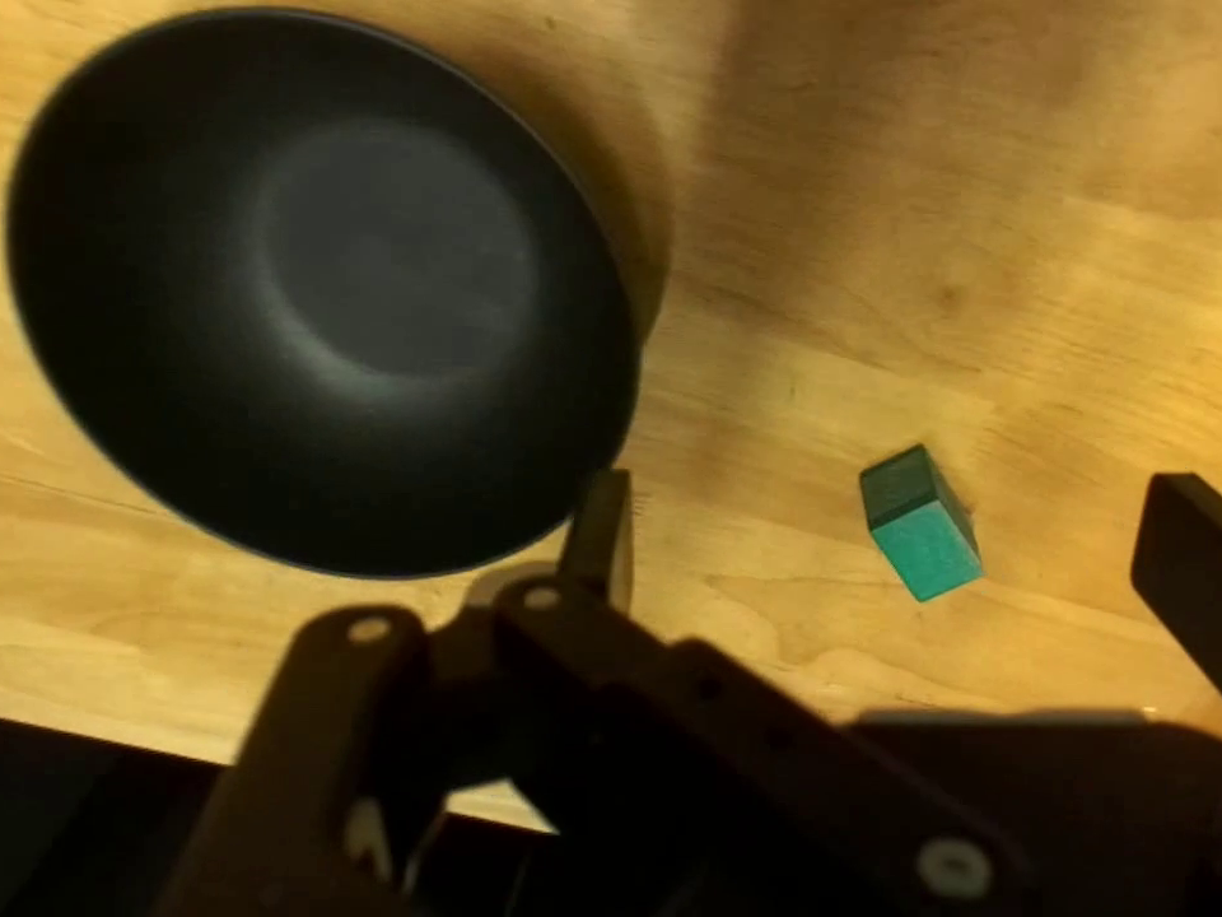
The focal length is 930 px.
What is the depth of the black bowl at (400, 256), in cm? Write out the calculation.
True span ~ 16.0 cm
Opposite edges: (161, 501), (478, 85)
Span in pixels = sqrt((478 - 161)**2 + (501 - 85)**2) = 523 px
Depth = focal length * true span / span in pixels = 930 * 16.0 / 523 = 28.5 cm
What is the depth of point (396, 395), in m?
0.332
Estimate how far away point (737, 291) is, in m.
0.315
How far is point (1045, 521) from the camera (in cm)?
35.5
